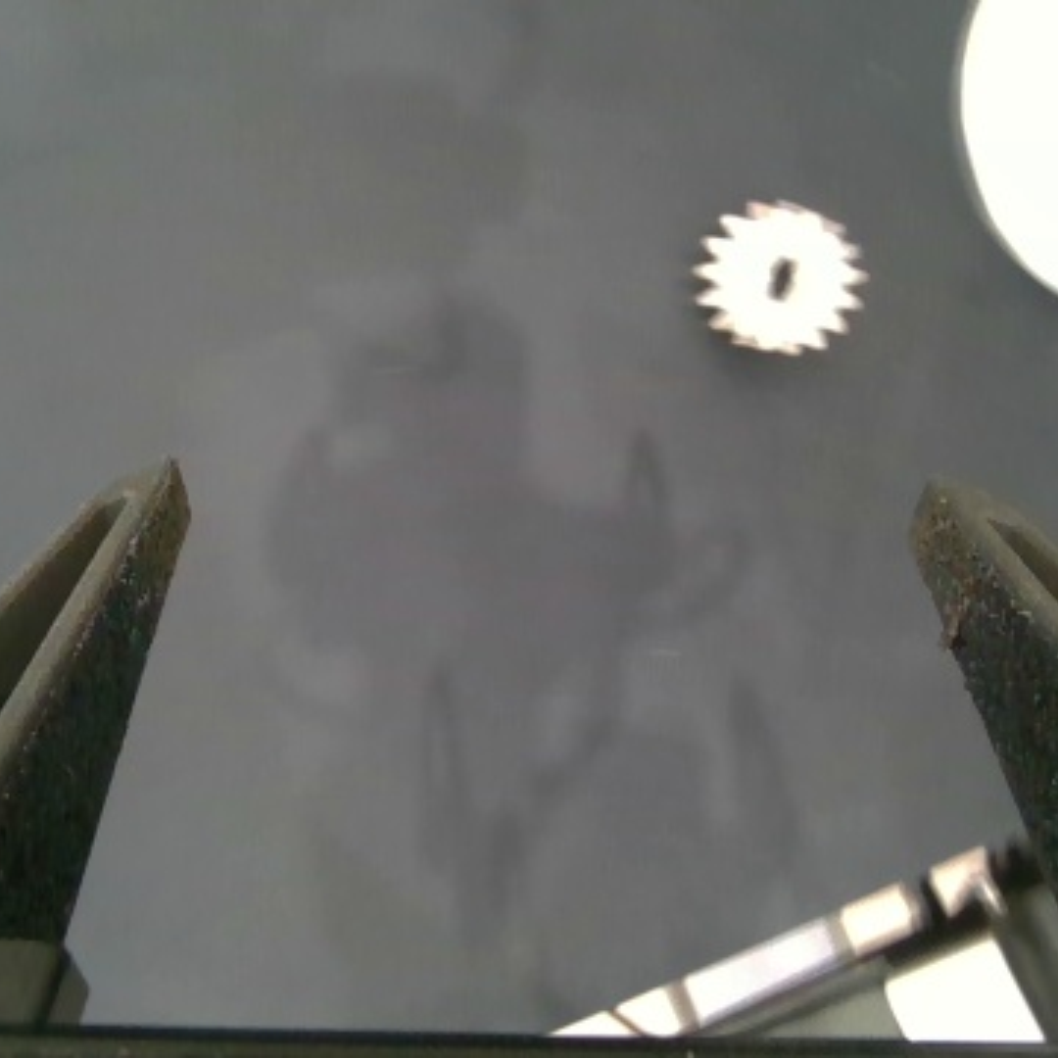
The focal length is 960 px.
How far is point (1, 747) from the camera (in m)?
0.08
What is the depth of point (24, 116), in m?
0.28
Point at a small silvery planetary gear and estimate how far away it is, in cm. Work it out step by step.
Position in the image: (780, 274)
Edge pixels: (762, 348), (797, 208)
Size in the image = √((797 − 762)² + (348 − 208)²) = 144 px
Real size ≈ 4.1 cm
Depth = focal length × real size ÷ size in the image = 960 × 4.1 ÷ 144 = 27.3 cm
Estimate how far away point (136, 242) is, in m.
0.29
